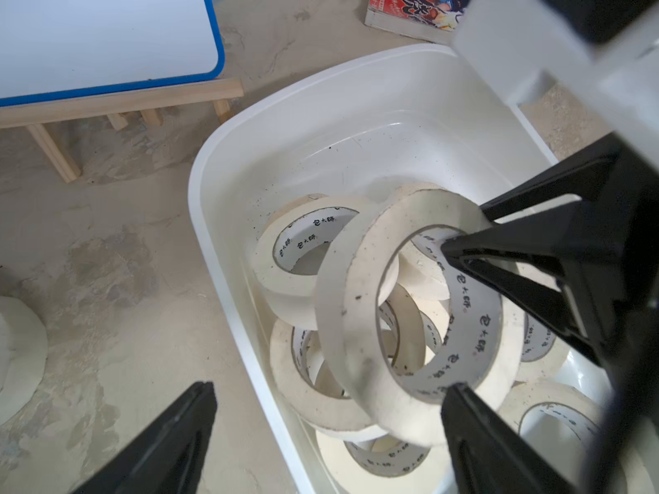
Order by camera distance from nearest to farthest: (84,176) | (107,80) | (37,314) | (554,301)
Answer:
(554,301)
(107,80)
(37,314)
(84,176)

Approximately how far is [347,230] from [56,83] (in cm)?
27.7

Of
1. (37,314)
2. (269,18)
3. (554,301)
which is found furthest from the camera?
(269,18)

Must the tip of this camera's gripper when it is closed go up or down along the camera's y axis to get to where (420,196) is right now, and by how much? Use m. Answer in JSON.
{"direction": "up", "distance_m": 0.071}

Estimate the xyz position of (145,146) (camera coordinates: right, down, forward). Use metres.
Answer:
(-0.210, -0.108, 0.316)

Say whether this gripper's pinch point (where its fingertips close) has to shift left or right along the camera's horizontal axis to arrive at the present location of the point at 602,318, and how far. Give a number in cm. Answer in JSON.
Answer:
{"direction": "right", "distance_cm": 9.1}

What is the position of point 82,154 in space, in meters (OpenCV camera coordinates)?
(-0.274, -0.097, 0.308)

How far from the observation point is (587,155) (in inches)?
4.52

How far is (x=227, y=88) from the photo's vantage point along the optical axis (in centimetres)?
24.5

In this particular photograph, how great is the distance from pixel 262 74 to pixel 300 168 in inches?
5.22

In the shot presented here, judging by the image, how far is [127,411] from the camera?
263 mm

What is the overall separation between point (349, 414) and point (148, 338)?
21.8 cm

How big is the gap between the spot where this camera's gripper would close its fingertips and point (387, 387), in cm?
3.7

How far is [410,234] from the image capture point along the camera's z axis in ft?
0.437

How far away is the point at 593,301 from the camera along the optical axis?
93 mm

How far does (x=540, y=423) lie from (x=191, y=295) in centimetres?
38.2

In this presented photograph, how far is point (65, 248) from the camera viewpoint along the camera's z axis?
285 millimetres

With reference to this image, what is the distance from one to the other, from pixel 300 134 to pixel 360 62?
0.086 meters

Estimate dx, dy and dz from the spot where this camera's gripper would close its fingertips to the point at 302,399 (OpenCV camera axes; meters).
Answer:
(-0.019, 0.046, 0.090)

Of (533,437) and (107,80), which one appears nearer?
(107,80)

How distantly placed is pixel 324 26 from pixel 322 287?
0.386 metres

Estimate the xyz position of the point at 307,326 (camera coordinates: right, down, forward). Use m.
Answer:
(-0.015, 0.052, 0.197)

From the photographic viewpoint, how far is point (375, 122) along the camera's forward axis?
0.331 m

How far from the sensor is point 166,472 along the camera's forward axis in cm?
7.4

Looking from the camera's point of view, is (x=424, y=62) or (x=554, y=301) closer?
(x=554, y=301)

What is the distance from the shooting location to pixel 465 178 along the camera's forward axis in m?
0.349

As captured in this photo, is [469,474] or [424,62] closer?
[469,474]
